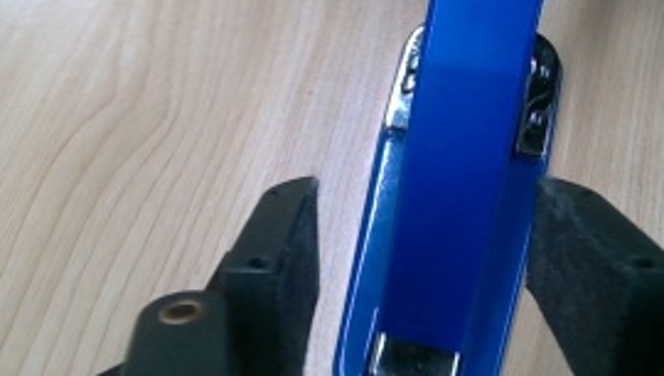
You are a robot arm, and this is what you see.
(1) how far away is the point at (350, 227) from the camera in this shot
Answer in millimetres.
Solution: Around 184 mm.
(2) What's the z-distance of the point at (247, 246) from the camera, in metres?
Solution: The camera is 0.080 m from the point at (247, 246).
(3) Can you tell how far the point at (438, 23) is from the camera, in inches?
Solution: Approximately 4.5 in.
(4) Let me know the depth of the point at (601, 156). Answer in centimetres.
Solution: The point at (601, 156) sits about 17.7 cm away.
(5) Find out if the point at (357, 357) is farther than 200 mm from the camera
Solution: no
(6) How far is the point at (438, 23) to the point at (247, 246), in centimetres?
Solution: About 6.6 cm apart.
